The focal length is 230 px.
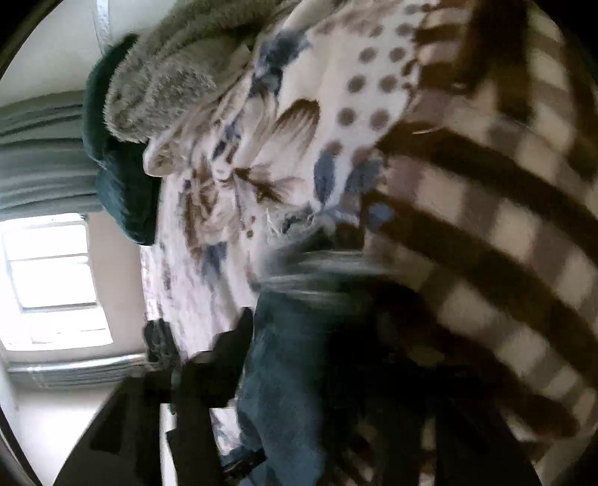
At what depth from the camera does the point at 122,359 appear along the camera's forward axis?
1.738 metres

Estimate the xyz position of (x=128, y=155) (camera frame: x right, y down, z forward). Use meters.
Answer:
(-0.433, -0.246, 0.431)

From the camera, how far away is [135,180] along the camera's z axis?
1.624 ft

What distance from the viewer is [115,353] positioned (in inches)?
66.53

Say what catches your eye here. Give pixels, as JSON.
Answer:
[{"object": "grey fluffy cushion", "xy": [168, 75]}, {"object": "pants", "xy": [292, 366]}, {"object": "frayed hem", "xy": [299, 224]}, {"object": "bright window", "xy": [49, 283]}]

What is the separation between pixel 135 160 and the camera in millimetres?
456

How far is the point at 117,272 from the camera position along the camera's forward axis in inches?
58.85

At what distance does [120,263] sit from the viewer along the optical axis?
1.490 metres

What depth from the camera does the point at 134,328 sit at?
1.784 m

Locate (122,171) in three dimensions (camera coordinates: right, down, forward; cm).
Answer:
(-46.3, -21.1, 44.7)

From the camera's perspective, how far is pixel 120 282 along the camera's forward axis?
5.067 feet
